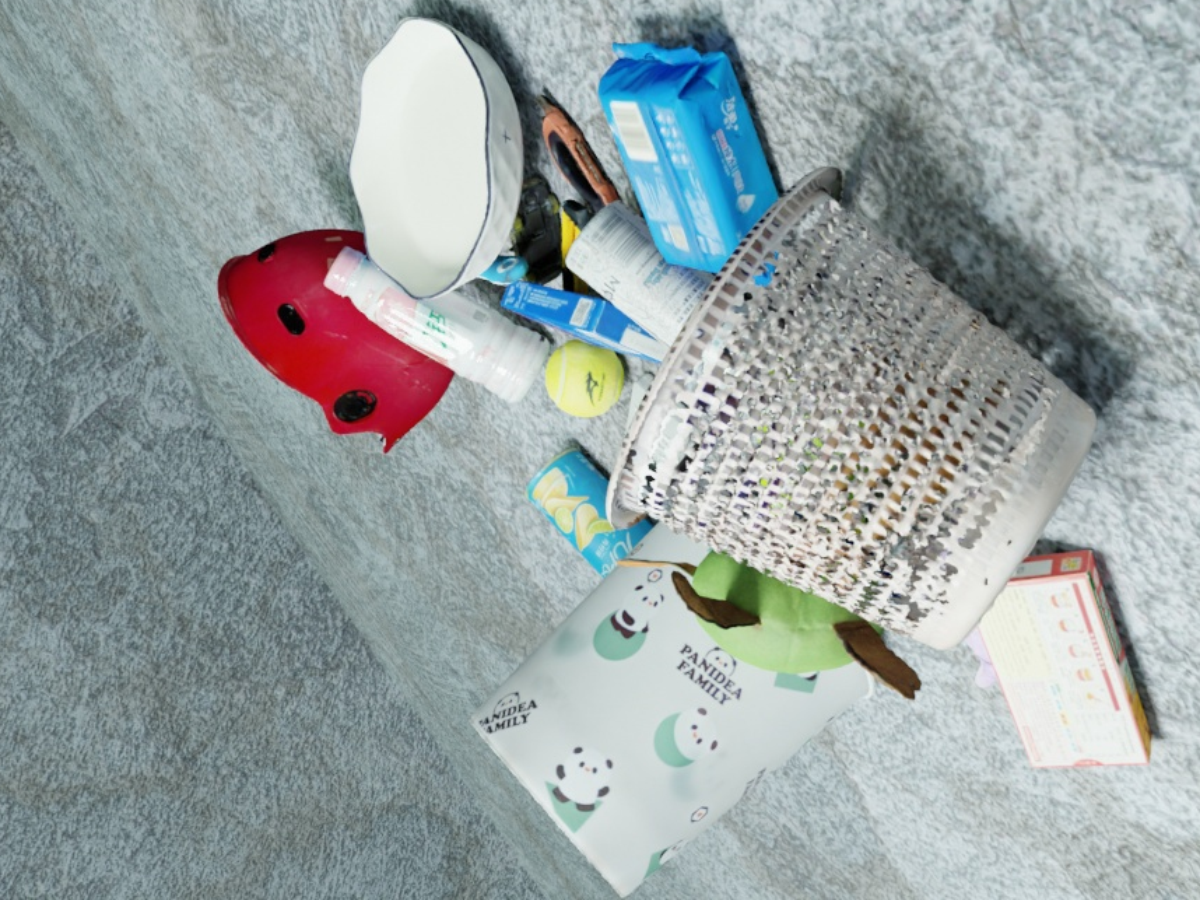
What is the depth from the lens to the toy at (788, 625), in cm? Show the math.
Edge pixels: (618, 561), (913, 698)
Physical size parallel to the image plane ≈ 20.4 cm
Size in pixels = √((913 − 618)² + (698 − 561)²) = 325 px
Focal length ≈ 1280 px
Depth = focal length × physical size / size in pixels = 1280 × 20.4 / 325 = 80.3 cm
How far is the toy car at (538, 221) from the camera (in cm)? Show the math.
Edge pixels: (535, 173), (541, 283)
Physical size parallel to the image plane ≈ 8.7 cm
Size in pixels = √((541 − 535)² + (283 − 173)²) = 110 px
Depth = focal length × physical size / size in pixels = 1280 × 8.7 / 110 = 101.2 cm
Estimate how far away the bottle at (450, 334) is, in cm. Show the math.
Edge pixels: (329, 267), (540, 376)
Physical size parallel to the image plane ≈ 20.9 cm
Size in pixels = √((540 − 329)² + (376 − 267)²) = 237 px
Depth = focal length × physical size / size in pixels = 1280 × 20.9 / 237 = 112.9 cm
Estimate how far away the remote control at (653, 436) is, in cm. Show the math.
Edge pixels: (676, 392), (627, 507)
Physical size parallel to the image plane ≈ 10.6 cm
Size in pixels = √((676 − 627)² + (507 − 392)²) = 125 px
Depth = focal length × physical size / size in pixels = 1280 × 10.6 / 125 = 108.5 cm
